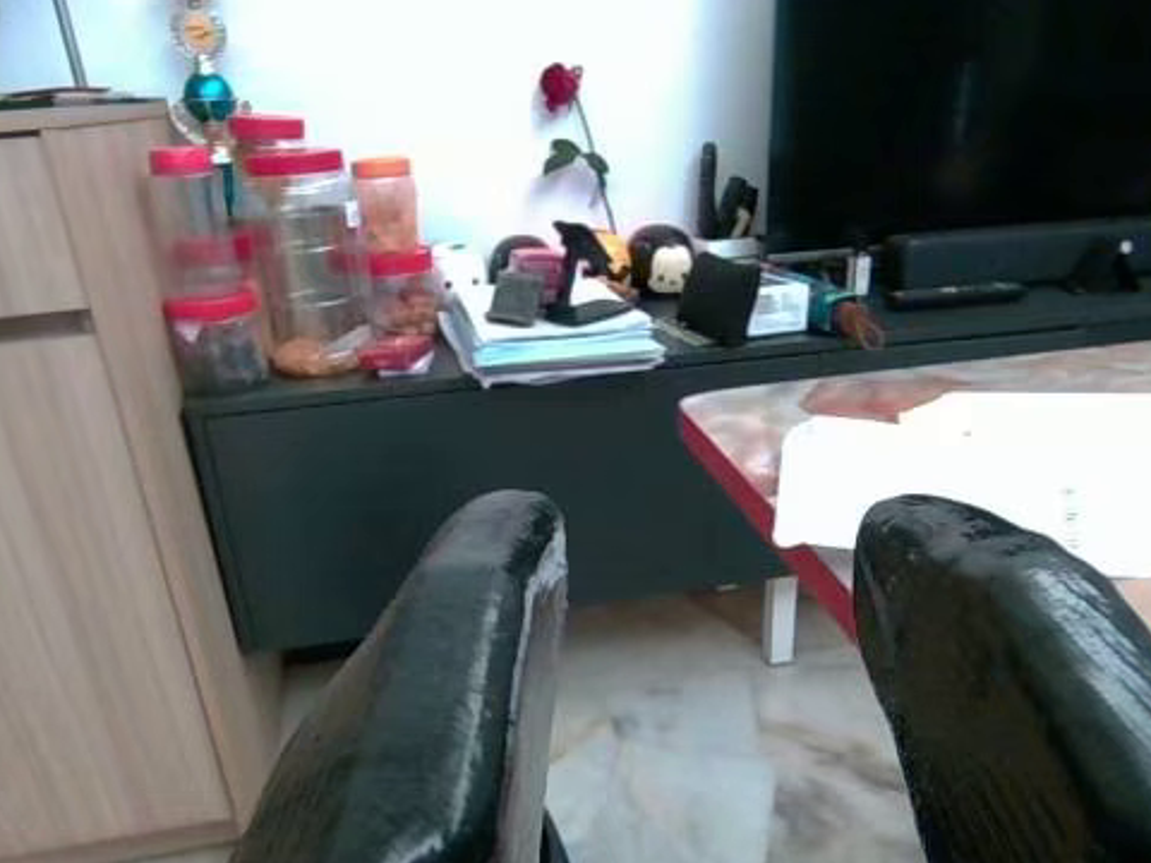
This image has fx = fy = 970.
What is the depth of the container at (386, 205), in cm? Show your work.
True size ~ 10.8 cm
Opposite edges: (383, 160), (390, 250)
Size in pixels = sqrt((390 - 383)**2 + (250 - 160)**2) = 90 px
Distance = focal length * true size / size in pixels = 970 * 10.8 / 90 = 116.4 cm
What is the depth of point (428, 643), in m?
0.066
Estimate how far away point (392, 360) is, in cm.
113.5
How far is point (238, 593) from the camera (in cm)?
116.8
